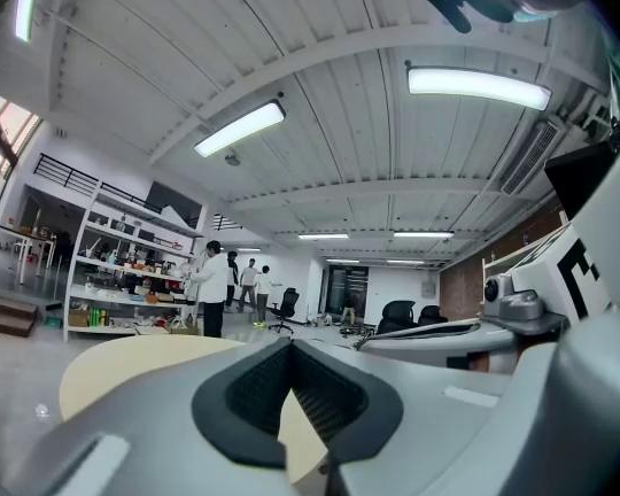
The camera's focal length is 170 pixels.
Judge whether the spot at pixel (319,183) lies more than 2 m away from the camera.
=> yep
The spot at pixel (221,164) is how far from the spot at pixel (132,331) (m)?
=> around 2.80 m
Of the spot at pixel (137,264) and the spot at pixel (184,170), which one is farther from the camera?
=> the spot at pixel (184,170)
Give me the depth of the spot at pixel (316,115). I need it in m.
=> around 1.58 m
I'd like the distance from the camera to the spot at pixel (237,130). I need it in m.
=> around 1.39 m
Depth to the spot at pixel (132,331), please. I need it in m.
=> around 1.42 m
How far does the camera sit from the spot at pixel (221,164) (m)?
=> around 2.42 m
